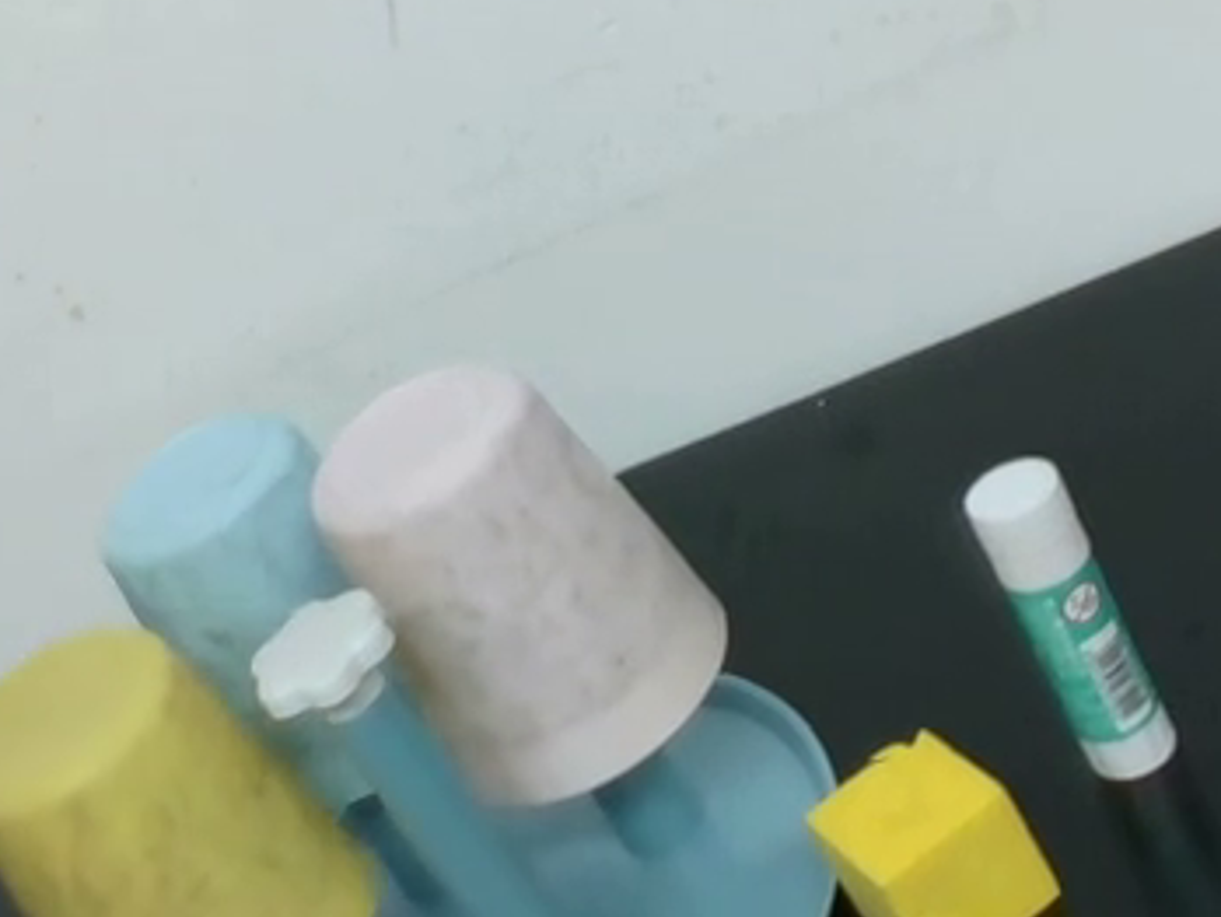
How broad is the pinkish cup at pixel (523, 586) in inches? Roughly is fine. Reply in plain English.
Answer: The pinkish cup at pixel (523, 586) has a width of 2 inches.
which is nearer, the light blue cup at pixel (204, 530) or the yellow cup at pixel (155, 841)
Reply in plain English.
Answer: Comparing the light blue cup at pixel (204, 530) and the yellow cup at pixel (155, 841), the smaller distance from the camera belongs to the yellow cup.
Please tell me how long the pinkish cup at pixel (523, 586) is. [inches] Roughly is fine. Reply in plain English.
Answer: End to end, the pinkish cup at pixel (523, 586) spans about 3 inches.
